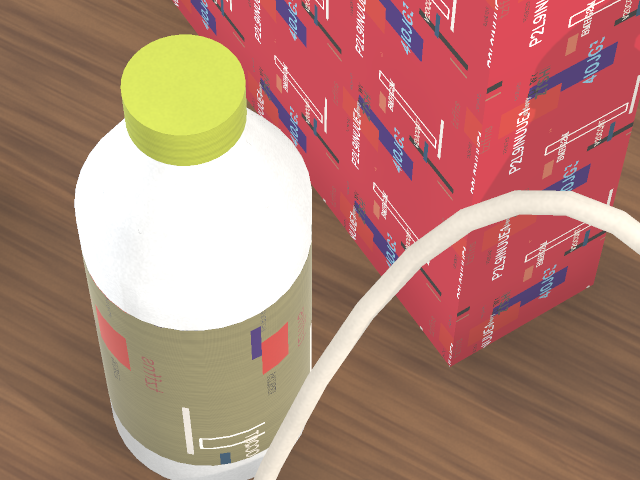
what is distance of the bottle at (197,264) to the camera Answer: 48.9 centimetres
Quick check: how far is pixel (384,159) from the bottle at (197,264)? Answer: 10.4 centimetres
How far from the camera would you say pixel (236,379) is? Answer: 53.5 centimetres
